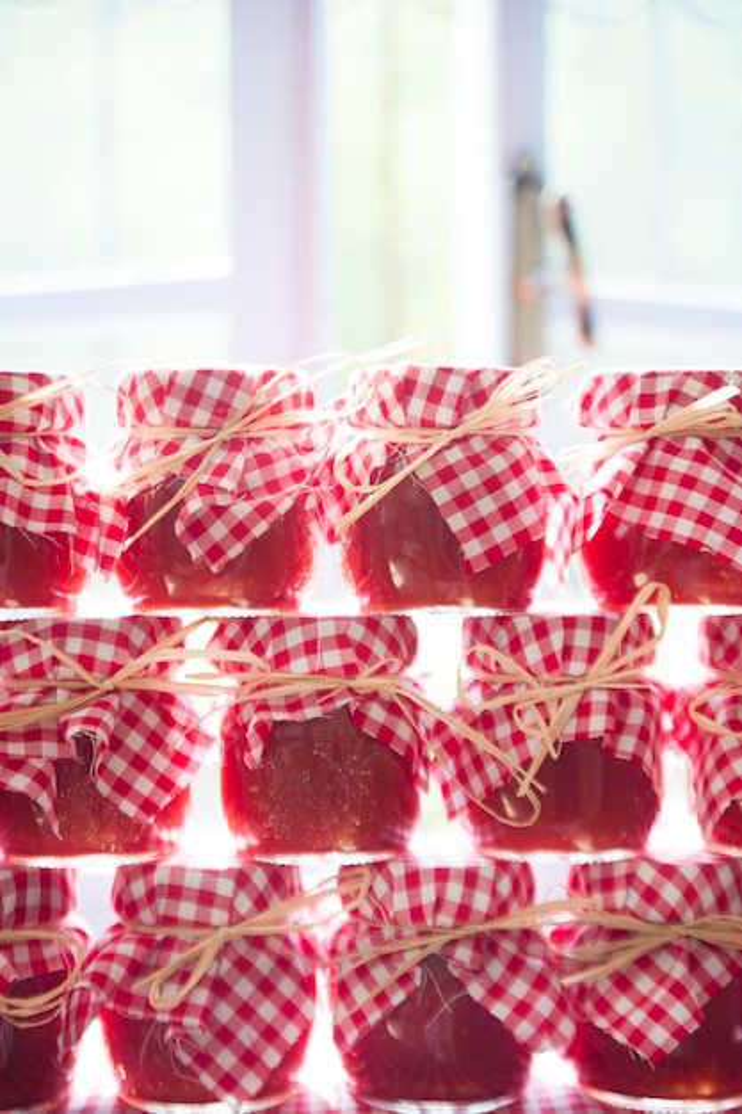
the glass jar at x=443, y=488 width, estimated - 8 cm
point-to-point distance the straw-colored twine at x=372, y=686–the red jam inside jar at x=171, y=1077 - 14 cm
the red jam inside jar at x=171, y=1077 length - 6 cm
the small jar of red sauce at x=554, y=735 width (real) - 7 cm
